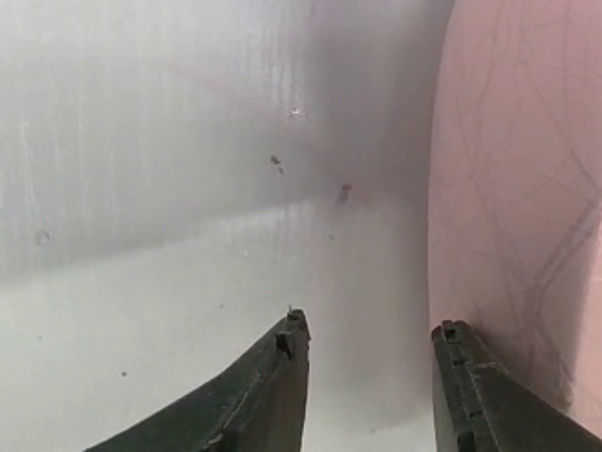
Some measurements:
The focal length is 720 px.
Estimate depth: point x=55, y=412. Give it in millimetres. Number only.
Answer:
185
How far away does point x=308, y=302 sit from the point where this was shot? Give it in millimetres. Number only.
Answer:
194
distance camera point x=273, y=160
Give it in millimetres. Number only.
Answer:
174
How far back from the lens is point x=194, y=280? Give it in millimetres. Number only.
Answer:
181
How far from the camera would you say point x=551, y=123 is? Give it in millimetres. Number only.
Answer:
112
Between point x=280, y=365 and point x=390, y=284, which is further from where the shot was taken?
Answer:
point x=390, y=284
